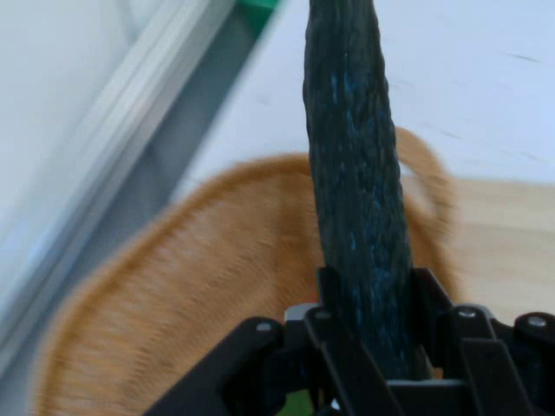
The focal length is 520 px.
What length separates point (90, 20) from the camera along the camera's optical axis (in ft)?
2.125

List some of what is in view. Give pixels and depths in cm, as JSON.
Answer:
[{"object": "cucumber", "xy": [355, 173], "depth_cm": 16.4}, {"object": "basket", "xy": [200, 294], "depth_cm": 46.6}]

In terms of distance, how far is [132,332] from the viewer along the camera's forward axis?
449 mm

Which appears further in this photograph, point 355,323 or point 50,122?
point 50,122

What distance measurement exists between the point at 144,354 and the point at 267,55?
392 mm

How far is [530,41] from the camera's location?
0.581 metres

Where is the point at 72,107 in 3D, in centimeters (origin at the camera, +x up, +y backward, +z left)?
(12.4, -65.5, 25.5)

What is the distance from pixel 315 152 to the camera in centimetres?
17.3

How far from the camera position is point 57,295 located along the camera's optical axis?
61.7 cm

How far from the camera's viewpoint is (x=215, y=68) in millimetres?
820

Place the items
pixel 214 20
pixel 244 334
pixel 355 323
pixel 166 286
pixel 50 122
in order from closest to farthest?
1. pixel 244 334
2. pixel 355 323
3. pixel 166 286
4. pixel 50 122
5. pixel 214 20

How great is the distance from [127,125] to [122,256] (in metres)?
0.265

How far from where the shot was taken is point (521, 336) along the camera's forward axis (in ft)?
0.444

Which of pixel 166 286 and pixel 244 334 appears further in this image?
pixel 166 286

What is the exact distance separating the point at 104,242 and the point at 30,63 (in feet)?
0.742

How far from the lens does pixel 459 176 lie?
52.0cm

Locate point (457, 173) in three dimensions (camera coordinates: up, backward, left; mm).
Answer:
(33, -523, -178)

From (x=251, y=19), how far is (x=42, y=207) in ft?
1.547
